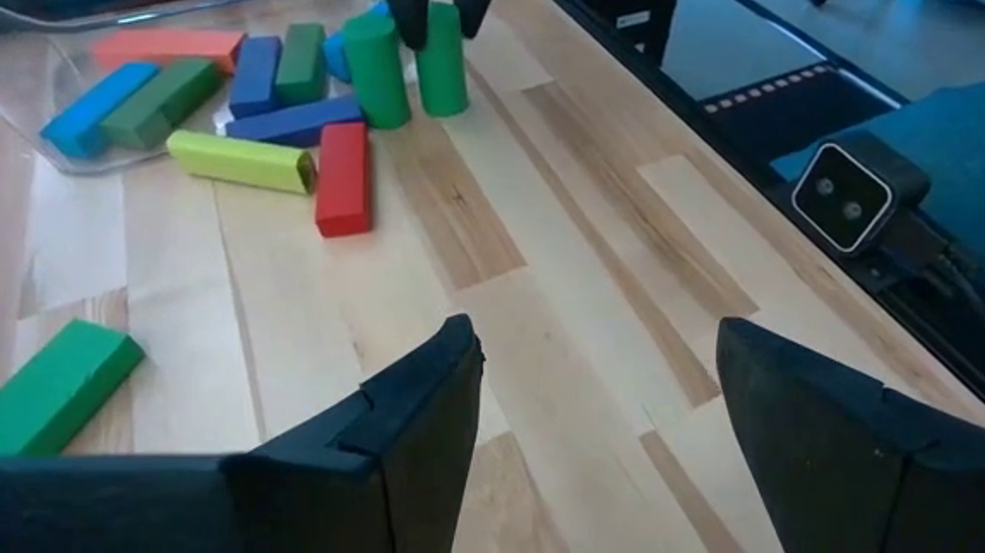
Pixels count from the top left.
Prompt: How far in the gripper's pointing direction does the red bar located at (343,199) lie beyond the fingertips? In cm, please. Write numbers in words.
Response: eighteen centimetres

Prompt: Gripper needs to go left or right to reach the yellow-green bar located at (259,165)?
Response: left

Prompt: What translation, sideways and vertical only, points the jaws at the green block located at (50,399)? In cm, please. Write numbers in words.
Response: twenty centimetres left, seven centimetres down

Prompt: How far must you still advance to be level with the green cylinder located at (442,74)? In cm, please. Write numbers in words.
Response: twenty-four centimetres

